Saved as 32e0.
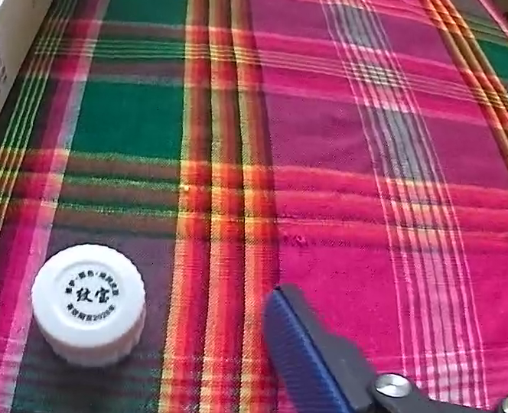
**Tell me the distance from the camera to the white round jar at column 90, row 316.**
0.100 m

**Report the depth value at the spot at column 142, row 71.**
0.171 m

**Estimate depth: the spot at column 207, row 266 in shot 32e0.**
0.134 m

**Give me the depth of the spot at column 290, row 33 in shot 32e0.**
0.207 m

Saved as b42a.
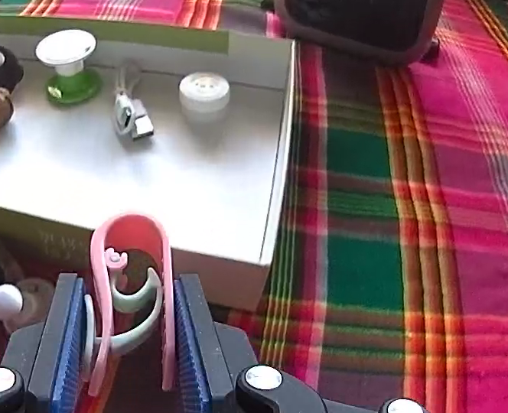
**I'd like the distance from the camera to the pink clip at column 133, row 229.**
0.123 m

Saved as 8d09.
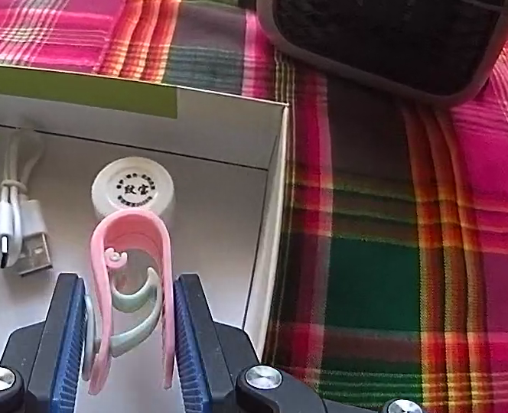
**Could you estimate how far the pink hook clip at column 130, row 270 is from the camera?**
0.134 m

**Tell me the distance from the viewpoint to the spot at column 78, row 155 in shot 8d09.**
0.171 m

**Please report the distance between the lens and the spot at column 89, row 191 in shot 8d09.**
0.164 m

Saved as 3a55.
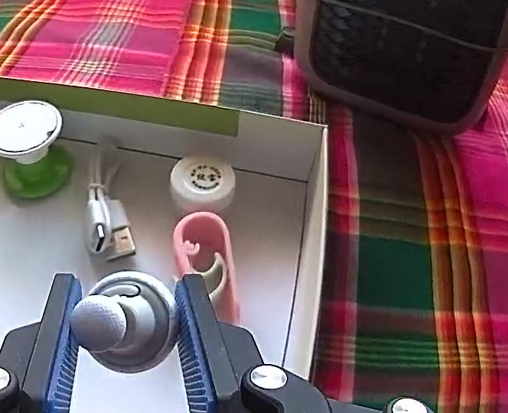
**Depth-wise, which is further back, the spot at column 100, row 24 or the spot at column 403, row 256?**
the spot at column 100, row 24

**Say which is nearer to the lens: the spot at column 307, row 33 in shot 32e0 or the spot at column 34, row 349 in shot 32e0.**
the spot at column 34, row 349 in shot 32e0

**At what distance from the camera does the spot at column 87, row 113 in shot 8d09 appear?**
0.163 m

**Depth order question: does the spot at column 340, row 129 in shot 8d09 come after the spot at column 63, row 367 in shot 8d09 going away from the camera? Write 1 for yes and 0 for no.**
1

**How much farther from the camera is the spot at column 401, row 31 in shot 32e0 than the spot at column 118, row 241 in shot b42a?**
0.106 m

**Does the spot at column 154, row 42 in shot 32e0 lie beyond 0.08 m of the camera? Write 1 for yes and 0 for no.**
1

